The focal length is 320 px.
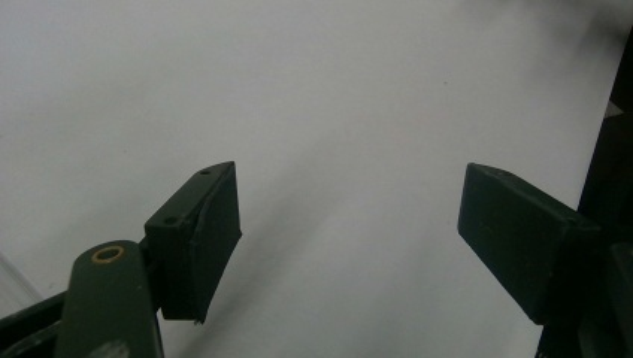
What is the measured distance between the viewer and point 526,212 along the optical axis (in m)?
0.08

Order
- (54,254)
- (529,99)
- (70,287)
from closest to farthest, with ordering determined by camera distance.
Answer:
(70,287)
(54,254)
(529,99)

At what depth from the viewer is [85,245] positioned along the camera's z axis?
12.5 centimetres

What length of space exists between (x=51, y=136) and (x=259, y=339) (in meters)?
0.12

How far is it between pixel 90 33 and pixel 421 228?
195 mm

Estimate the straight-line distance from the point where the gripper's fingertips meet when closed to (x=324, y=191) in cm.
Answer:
4.8

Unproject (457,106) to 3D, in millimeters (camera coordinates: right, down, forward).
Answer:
(92, -46, 208)

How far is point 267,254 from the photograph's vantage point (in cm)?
14.2

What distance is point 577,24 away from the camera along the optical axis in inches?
11.33

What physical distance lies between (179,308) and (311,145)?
11.1cm

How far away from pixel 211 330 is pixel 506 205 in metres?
0.11

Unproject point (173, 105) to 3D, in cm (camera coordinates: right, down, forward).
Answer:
(-6.9, -3.6, 15.7)

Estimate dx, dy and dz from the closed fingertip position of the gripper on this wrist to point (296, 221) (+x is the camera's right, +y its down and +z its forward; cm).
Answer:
(-1.9, 1.3, 3.8)

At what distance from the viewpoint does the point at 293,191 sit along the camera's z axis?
0.513ft

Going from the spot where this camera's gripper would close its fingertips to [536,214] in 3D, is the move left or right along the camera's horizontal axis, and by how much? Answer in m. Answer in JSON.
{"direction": "right", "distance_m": 0.040}

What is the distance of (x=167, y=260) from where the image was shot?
69 millimetres

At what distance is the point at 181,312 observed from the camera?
0.07 m

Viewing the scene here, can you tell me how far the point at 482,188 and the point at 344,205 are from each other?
0.254 ft

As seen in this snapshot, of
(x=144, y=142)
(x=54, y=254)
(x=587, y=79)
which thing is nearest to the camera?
(x=54, y=254)

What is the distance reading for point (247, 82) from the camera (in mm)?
173

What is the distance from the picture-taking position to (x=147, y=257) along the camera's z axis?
2.75 inches

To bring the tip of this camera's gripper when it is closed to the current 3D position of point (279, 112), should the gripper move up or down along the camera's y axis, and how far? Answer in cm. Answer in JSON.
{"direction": "up", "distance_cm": 4.1}

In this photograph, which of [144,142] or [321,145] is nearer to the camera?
[144,142]

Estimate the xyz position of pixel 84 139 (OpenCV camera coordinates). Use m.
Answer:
(-0.101, -0.017, 0.140)

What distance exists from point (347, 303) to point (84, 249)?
0.11 meters

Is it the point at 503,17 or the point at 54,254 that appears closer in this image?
the point at 54,254

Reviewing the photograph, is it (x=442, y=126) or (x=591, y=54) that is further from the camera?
(x=591, y=54)
